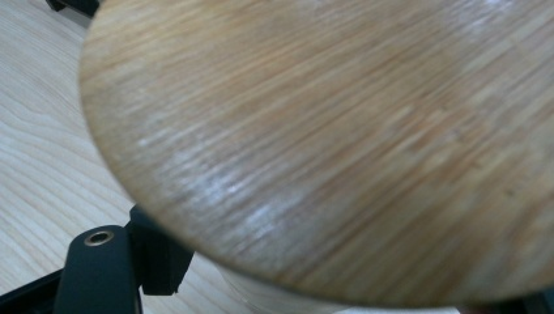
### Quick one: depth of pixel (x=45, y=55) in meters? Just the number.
0.264

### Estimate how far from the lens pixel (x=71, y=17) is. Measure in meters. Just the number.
0.295

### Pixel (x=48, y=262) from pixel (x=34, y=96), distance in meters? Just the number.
0.149

